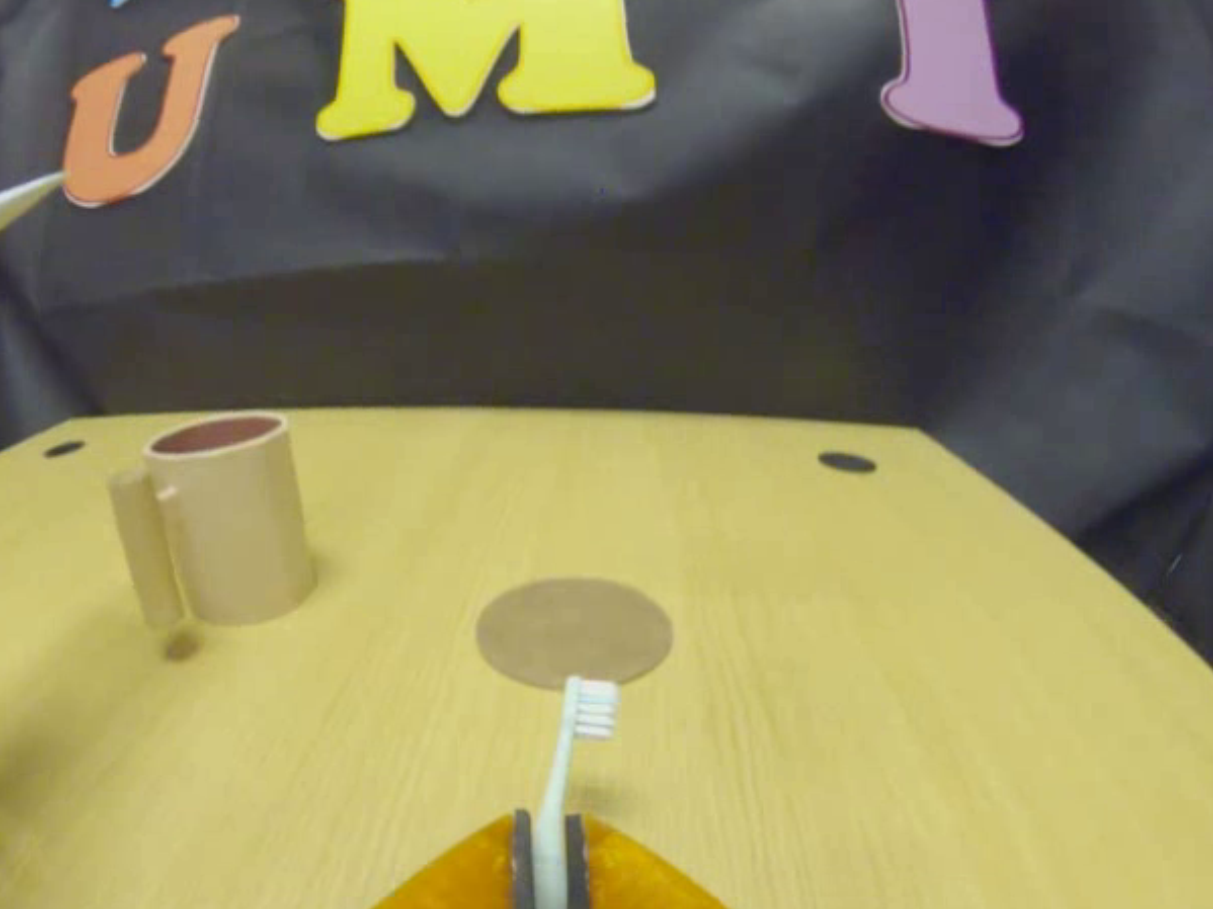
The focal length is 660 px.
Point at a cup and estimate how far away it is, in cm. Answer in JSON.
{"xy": [209, 501], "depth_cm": 26.1}
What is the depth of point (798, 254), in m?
0.538
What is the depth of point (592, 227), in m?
0.552
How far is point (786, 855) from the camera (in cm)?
18.3
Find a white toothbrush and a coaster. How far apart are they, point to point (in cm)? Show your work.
White toothbrush: pixel (588, 719), depth ≈ 17.9 cm
Coaster: pixel (561, 628), depth ≈ 30.5 cm
Gap across the image ≈ 1.5 cm
Depth gap = 30.5 − 17.9 = 12.6 cm
Distance = √(gap across the image² + depth gap²) = √(1.5² + 12.6²) = 12.7 cm
